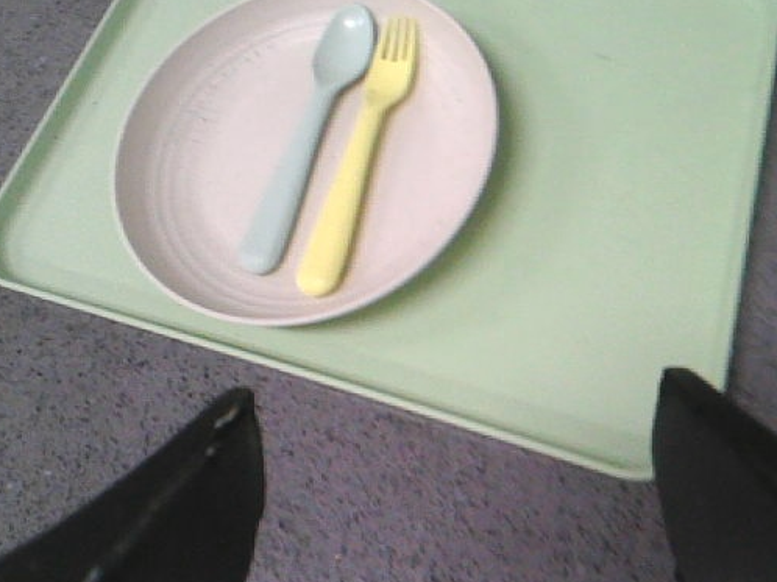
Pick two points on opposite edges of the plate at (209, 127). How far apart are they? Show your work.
Real size ≈ 19.7 cm
Edges: (135, 255), (477, 49)
Size in pixels = √((477 - 135)² + (255 - 49)²) = 399 px
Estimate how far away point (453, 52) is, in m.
0.40
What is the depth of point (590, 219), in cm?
36.5
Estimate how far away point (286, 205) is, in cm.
39.0
